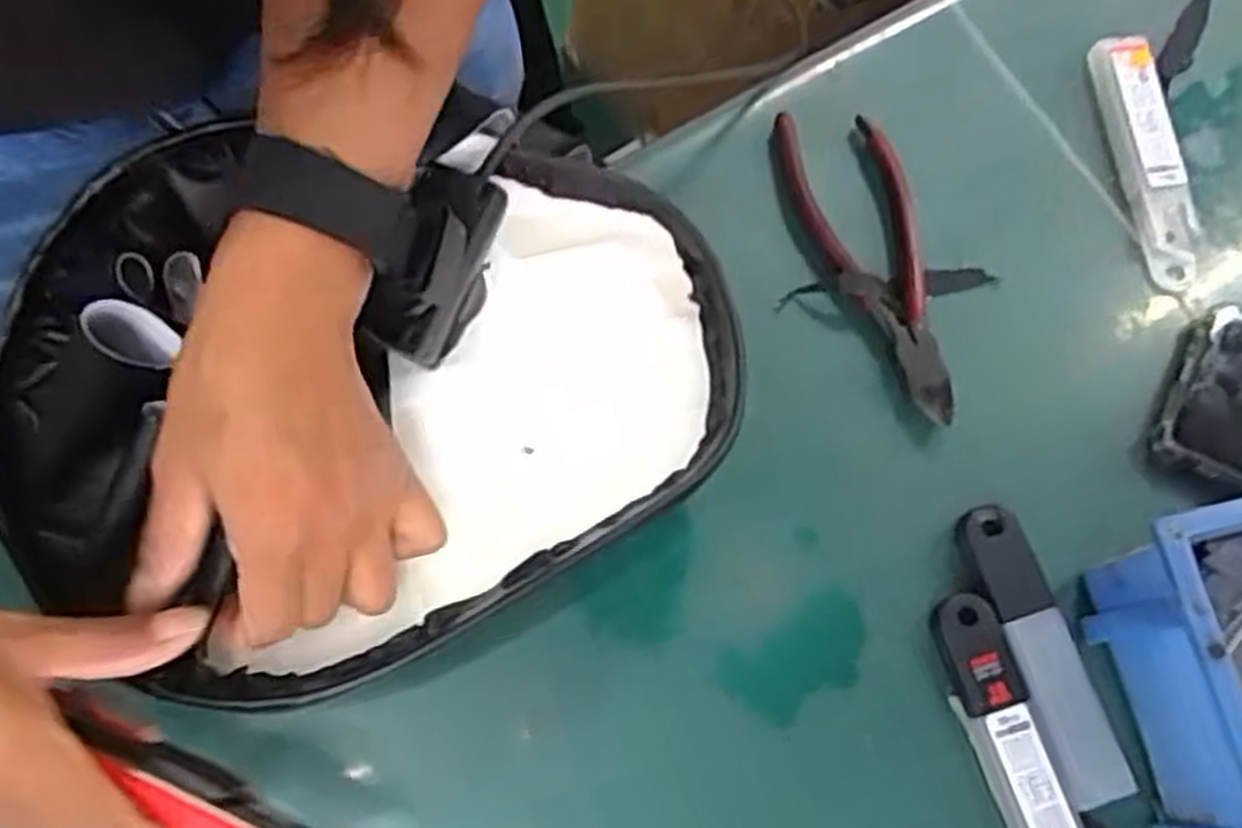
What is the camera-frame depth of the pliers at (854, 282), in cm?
46.3
